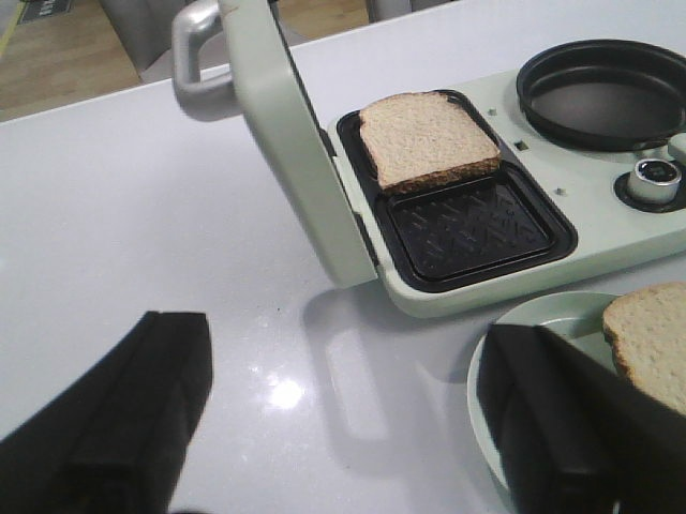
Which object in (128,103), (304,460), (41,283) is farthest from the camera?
(128,103)

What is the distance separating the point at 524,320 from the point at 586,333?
4.6 centimetres

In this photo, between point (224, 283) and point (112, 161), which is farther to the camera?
point (112, 161)

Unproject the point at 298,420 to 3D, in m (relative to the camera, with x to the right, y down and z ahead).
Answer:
(-0.033, 0.137, 0.386)

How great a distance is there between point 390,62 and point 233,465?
550mm

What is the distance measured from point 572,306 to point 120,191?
0.49 meters

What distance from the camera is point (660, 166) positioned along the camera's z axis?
15.76 inches

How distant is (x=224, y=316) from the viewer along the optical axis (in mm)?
461

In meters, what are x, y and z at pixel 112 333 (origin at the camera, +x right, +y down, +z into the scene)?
(-0.204, 0.088, 0.465)

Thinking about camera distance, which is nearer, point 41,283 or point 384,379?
point 384,379

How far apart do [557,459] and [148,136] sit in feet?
2.25

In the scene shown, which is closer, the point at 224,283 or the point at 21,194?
the point at 224,283

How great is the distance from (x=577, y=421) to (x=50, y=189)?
672 mm

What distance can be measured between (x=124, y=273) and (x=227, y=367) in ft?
0.54

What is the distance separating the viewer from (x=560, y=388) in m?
0.09

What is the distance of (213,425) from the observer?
15.42 inches

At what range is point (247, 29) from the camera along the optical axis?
292mm

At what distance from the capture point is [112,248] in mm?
542

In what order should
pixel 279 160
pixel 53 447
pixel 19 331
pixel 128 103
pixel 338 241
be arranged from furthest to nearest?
1. pixel 128 103
2. pixel 19 331
3. pixel 338 241
4. pixel 279 160
5. pixel 53 447

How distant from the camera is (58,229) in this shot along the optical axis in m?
0.57

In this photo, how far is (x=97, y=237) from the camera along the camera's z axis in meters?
0.56

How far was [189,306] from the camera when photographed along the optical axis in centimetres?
47.4

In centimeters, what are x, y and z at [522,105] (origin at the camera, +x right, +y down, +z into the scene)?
(16.5, -11.8, 48.9)
